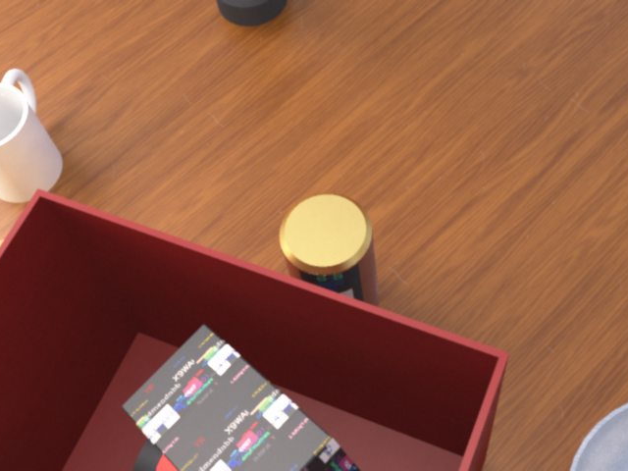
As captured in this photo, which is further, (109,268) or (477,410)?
(109,268)

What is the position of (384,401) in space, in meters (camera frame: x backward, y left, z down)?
(-0.632, -0.049, 0.116)

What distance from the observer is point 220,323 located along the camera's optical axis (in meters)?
0.632

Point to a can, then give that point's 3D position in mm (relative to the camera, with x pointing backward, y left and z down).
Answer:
(332, 245), at (-631, -13, 7)

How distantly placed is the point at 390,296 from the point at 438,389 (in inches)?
7.34

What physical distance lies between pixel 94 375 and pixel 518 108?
435 mm

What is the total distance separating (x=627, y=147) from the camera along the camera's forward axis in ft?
2.576

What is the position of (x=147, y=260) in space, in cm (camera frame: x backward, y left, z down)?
(-57.9, 10.6, 1.6)

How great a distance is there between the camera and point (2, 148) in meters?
0.758

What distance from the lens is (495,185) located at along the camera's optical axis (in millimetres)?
781

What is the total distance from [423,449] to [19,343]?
29.9 centimetres

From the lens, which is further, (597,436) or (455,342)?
(597,436)

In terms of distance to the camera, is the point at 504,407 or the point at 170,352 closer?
the point at 504,407

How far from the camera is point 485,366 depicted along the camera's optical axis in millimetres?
496

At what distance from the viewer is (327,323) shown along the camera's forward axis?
0.542 metres

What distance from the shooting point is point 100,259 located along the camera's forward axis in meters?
0.619

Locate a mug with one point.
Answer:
[14,155]

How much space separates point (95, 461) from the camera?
0.699 m

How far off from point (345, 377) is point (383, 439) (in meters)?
0.090
